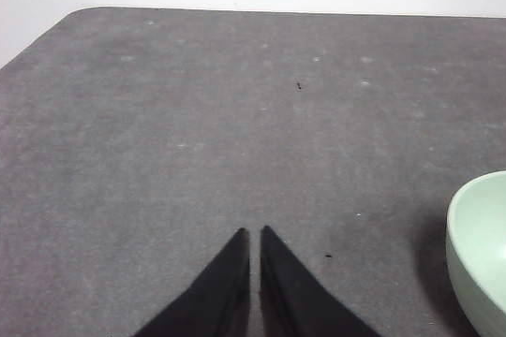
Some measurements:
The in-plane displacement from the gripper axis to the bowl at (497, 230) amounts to 15 centimetres to the right and 7 centimetres down.
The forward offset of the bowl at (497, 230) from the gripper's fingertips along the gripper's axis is 12 centimetres.
